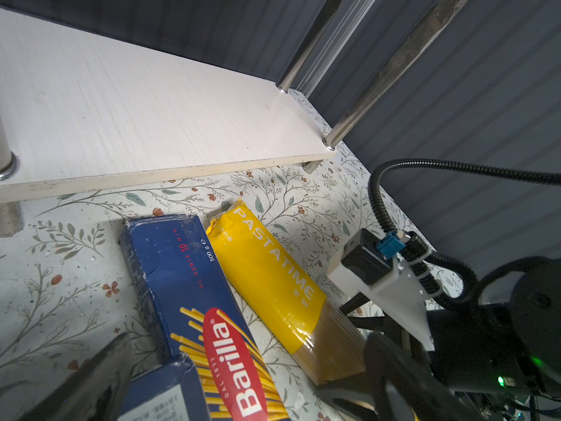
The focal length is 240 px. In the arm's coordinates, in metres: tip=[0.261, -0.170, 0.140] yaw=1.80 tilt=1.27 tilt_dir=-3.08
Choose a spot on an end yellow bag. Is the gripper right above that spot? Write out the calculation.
End yellow bag: pixel (312, 329)
Spot straight below the gripper: (199, 377)
Offset right in the picture ≈ 0.130 m
Offset up in the picture ≈ 0.057 m
Picture right, in the arm's axes = (cos(yaw), sin(yaw)) = (cos(1.80), sin(1.80)) = (-0.227, 0.974)
Picture up, in the arm's axes = (-sin(yaw), cos(yaw)) = (-0.974, -0.227)
Move = offset right × picture right + offset up × picture up = 0.130 × (-0.227, 0.974) + 0.057 × (-0.974, -0.227) = (-0.085, 0.114) m
Goal = tip + move = (0.261, -0.170) + (-0.085, 0.114) = (0.176, -0.056) m
Distance to move = √((-0.085)² + 0.114²) = 0.142 m
Lined up (within 0.02 m)? 0.142 ≥ 0.02, so no
